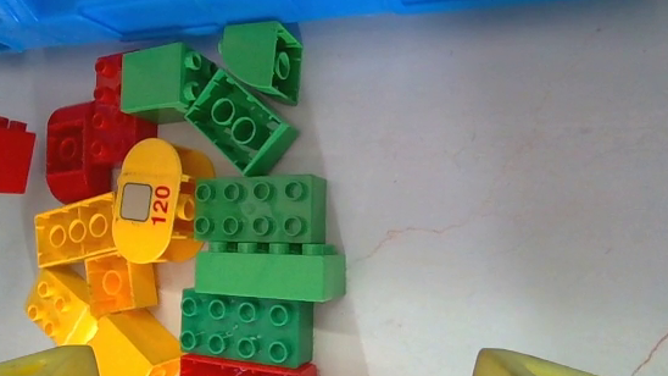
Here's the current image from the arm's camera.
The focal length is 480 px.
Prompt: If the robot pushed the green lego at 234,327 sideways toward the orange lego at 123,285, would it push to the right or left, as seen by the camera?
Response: left

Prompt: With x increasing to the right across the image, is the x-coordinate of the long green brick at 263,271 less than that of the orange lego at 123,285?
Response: no

